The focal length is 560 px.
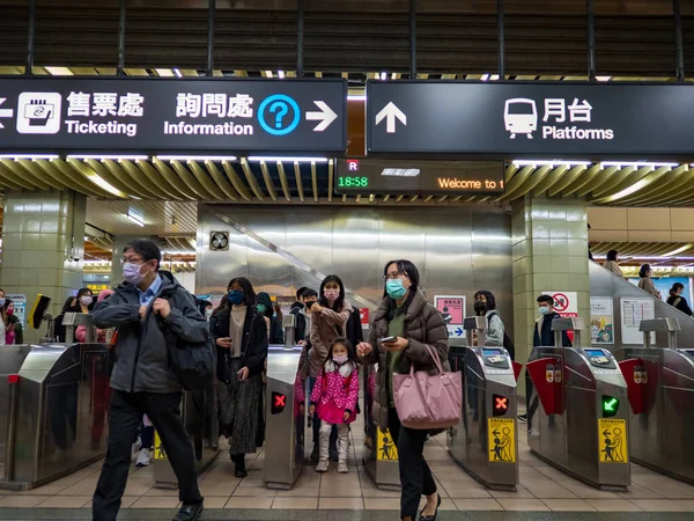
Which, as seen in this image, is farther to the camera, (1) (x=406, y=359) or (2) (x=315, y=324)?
(2) (x=315, y=324)

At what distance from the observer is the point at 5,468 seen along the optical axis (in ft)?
13.8

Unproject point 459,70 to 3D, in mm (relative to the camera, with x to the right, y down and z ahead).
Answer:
(979, -1651, 4871)

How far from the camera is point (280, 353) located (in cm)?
446

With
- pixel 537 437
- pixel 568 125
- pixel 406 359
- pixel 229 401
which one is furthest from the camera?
pixel 537 437

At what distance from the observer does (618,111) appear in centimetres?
384

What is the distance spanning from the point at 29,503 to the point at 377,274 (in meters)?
7.18

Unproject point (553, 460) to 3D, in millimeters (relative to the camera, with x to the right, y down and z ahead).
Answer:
(1877, 1814, 5102)

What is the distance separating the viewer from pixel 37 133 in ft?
12.4

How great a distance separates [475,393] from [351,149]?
2.41m

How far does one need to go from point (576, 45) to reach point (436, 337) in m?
3.14

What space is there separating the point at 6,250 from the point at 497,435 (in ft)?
27.1

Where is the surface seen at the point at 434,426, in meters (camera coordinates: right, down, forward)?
(0.45, 0.86, 2.90)

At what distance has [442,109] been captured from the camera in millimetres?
3838

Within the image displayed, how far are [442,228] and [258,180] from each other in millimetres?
3563

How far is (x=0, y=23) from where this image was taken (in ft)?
15.3

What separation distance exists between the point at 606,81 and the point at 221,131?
2.67 m

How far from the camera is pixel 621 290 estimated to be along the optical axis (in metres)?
9.70

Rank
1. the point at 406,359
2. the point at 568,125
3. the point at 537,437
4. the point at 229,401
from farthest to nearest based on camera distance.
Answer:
the point at 537,437 → the point at 229,401 → the point at 568,125 → the point at 406,359

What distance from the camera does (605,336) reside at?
9602 mm

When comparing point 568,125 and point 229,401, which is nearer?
point 568,125

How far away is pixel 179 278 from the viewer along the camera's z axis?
21.2m

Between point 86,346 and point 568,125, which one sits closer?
point 568,125
